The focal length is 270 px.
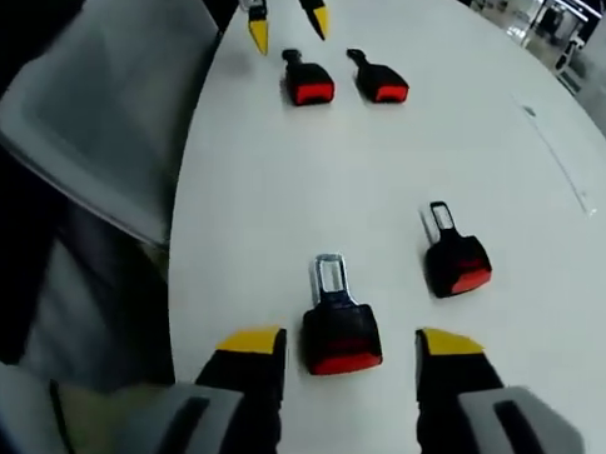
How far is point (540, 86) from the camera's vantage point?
17.84 inches

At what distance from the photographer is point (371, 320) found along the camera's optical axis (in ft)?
0.54

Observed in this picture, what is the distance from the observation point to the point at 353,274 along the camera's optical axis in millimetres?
201

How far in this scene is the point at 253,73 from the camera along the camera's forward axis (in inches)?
12.58

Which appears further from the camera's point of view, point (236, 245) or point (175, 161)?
point (175, 161)

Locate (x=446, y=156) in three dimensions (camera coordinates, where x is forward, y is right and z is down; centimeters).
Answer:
(26.6, 16.4, -8.1)

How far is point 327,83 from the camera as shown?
0.27 m

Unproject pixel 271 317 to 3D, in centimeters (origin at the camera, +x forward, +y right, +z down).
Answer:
(18.4, -2.4, 6.5)

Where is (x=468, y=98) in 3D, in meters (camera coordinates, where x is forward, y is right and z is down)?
(0.337, 0.269, -0.214)

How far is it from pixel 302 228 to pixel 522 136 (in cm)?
40.3

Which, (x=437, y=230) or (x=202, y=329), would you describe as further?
(x=437, y=230)

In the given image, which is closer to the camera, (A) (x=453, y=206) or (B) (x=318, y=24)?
(A) (x=453, y=206)

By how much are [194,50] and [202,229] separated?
1.054ft

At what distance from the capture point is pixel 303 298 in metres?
0.19

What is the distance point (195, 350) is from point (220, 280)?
58 millimetres

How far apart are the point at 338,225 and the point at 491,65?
0.62m

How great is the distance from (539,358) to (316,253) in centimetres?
25.4

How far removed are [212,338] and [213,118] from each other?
0.751 feet

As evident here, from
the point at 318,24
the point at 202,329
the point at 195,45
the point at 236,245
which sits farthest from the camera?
the point at 195,45

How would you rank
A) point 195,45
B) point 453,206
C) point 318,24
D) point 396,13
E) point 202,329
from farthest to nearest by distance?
point 396,13 → point 195,45 → point 318,24 → point 453,206 → point 202,329

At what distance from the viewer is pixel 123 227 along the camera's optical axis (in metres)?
0.19

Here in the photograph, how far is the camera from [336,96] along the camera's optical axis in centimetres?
30.1

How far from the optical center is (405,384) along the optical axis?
0.534ft
